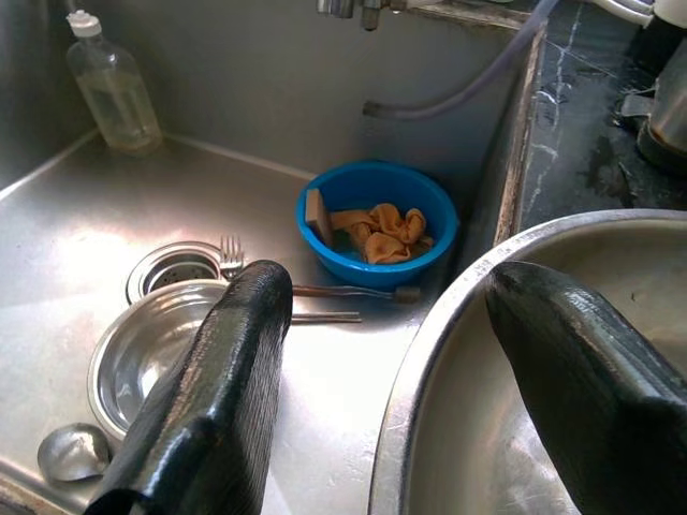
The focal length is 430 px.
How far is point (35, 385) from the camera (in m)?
0.373
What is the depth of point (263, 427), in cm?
7.2
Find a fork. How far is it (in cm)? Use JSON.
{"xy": [230, 244], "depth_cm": 49.4}
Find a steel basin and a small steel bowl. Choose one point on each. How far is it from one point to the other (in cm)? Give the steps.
Steel basin: pixel (462, 451), depth ≈ 11.0 cm
Small steel bowl: pixel (144, 342), depth ≈ 37.1 cm
Gap in the image plane ≈ 20.5 cm
Depth gap = 37.1 - 11.0 = 26.1 cm
Total distance = √(gap in the image plane² + depth gap²) = √(20.5² + 26.1²) = 33.2 cm
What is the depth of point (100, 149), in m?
0.585
